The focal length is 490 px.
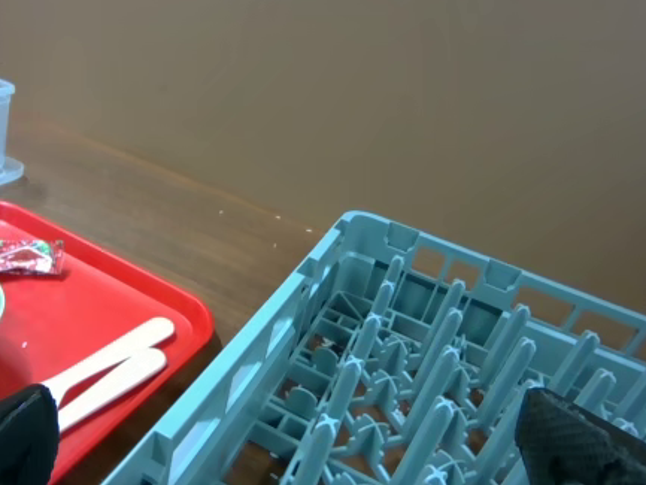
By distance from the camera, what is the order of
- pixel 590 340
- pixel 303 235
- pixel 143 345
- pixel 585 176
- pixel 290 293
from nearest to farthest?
pixel 290 293 < pixel 143 345 < pixel 590 340 < pixel 585 176 < pixel 303 235

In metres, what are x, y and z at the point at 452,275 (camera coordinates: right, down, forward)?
(0.124, 0.031, 0.477)

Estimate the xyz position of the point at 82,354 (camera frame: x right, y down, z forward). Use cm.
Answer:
(-17.2, 8.0, 33.5)

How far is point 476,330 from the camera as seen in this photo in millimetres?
479

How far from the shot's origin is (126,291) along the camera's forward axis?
1.347 ft

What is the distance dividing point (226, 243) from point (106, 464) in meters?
0.303

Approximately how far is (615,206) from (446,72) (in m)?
0.232

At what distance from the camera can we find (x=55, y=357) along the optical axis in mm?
324

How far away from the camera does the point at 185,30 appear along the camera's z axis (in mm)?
622

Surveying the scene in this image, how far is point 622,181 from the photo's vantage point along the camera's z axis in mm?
530

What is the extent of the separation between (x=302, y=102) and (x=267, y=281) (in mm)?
243

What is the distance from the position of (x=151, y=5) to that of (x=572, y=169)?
56.0 cm

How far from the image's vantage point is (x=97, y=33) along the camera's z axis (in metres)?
0.663

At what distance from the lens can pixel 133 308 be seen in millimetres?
395

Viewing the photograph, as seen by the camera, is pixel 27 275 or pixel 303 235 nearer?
pixel 27 275

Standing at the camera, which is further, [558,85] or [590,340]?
[558,85]

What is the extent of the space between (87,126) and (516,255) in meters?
0.642

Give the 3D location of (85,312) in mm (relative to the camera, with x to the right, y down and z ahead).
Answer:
(-189, 56, 373)

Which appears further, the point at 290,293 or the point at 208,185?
the point at 208,185

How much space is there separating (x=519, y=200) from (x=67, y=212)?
50.8 centimetres

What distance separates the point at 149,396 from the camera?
0.312 metres

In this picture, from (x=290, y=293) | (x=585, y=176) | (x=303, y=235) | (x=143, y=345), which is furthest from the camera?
(x=303, y=235)

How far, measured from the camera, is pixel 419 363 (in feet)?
1.432
